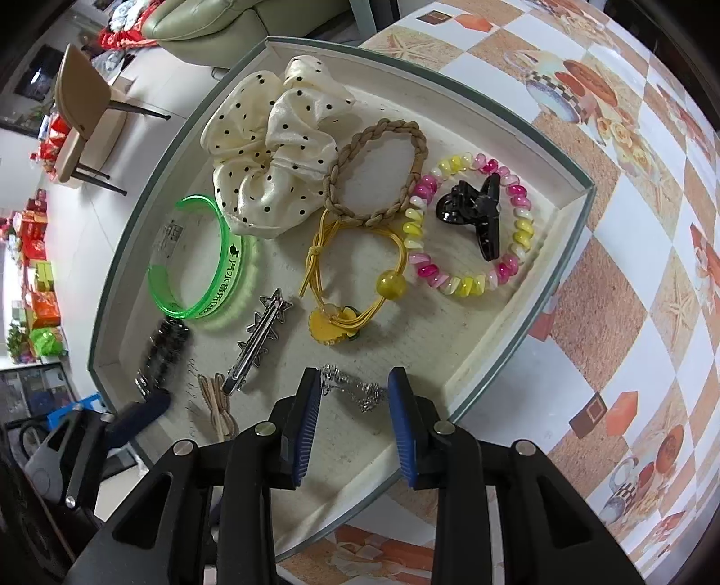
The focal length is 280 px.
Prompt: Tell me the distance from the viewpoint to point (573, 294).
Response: 11.0 centimeters

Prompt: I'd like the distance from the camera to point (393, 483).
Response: 10.0 centimeters

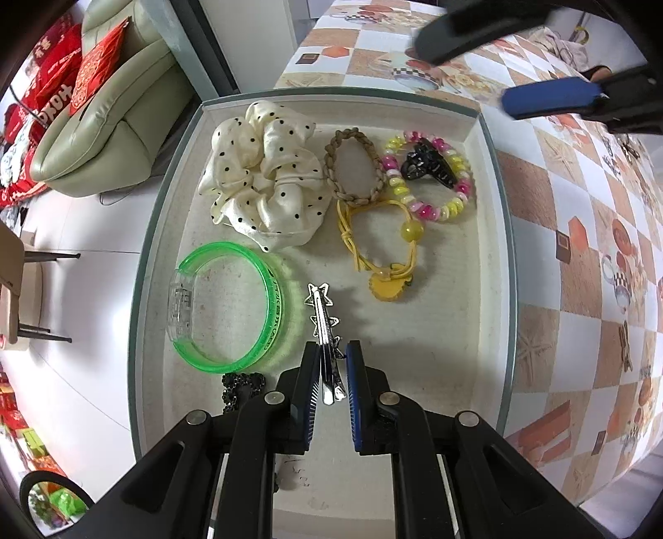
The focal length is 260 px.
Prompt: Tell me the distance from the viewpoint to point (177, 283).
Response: 14.2 centimeters

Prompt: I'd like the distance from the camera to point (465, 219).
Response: 14.8 centimeters

